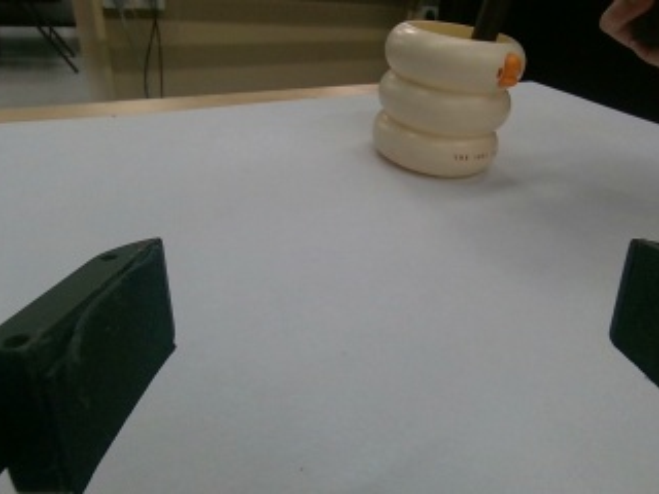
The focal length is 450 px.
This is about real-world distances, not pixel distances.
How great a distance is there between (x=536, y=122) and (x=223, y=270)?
16.72 inches

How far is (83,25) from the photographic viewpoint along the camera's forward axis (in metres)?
1.51

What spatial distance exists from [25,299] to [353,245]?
158 millimetres

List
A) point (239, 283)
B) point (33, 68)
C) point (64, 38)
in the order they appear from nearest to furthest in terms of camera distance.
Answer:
1. point (239, 283)
2. point (33, 68)
3. point (64, 38)

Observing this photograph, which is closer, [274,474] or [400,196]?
[274,474]

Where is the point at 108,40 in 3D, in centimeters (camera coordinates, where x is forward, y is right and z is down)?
(135.1, -66.0, -61.9)

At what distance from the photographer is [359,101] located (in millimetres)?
492

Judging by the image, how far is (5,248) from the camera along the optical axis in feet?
0.73

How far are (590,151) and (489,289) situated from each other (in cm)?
29.0

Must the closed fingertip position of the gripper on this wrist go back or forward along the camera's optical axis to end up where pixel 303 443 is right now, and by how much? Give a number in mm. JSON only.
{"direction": "forward", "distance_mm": 42}

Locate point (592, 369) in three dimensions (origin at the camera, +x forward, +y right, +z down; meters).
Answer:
(0.193, 0.116, 0.054)

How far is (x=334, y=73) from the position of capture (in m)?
1.72

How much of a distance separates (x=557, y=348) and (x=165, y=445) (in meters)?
0.17

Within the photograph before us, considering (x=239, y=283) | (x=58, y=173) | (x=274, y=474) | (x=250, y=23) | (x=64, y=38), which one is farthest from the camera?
(x=64, y=38)

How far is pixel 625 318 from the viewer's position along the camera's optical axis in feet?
0.29

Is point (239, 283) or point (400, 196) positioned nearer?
point (239, 283)

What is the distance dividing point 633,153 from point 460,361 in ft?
1.26

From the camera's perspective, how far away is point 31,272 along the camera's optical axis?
0.21 metres

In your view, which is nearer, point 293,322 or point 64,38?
point 293,322

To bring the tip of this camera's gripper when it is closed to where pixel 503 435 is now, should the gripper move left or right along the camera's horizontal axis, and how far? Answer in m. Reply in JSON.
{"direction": "right", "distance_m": 0.051}

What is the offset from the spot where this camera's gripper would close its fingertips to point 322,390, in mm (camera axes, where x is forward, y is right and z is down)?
(61, -16, 53)

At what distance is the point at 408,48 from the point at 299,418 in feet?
0.84

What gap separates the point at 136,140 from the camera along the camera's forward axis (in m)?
0.34

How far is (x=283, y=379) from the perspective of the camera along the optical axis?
0.17m

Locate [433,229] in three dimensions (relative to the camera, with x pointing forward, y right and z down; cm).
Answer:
(27.9, 6.6, -1.1)

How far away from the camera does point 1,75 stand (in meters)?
2.60

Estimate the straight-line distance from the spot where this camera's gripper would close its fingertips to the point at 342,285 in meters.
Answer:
0.12
